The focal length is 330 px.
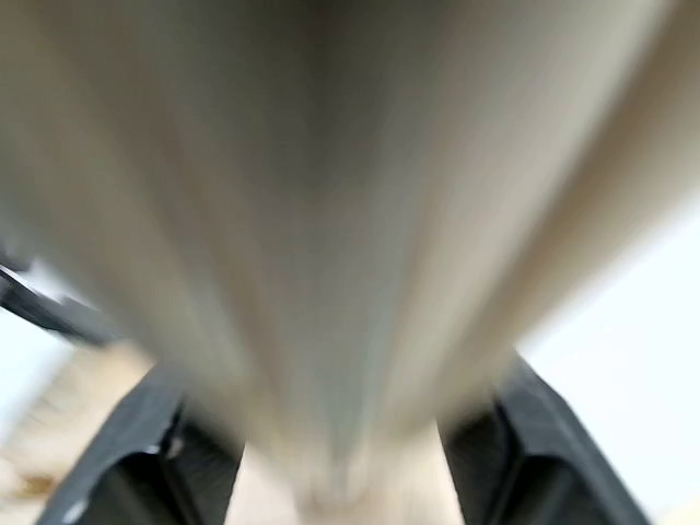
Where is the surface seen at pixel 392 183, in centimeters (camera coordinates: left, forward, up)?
(-0.6, 4.4, 1.3)

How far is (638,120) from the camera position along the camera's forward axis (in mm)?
49

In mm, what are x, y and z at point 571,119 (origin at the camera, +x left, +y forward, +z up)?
(-30, 44, 22)

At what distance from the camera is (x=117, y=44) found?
40 millimetres

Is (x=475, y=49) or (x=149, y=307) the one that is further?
(x=149, y=307)

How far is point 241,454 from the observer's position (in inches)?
2.95

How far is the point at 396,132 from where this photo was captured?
0.136ft

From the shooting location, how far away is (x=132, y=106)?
0.044 m

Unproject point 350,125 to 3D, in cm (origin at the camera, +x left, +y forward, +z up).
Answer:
(-0.1, 4.1, 1.9)

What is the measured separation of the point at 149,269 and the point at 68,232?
1.9 cm

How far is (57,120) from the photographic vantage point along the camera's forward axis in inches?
1.92

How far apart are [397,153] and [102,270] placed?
0.056 meters

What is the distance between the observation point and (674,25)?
4.3cm

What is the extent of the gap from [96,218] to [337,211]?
41 millimetres

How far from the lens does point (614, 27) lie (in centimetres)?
4.0

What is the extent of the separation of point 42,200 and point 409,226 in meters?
0.065

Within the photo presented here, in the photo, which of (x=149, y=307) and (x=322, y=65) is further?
(x=149, y=307)

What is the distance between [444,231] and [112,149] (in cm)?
4.9

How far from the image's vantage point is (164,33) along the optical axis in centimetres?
3.8
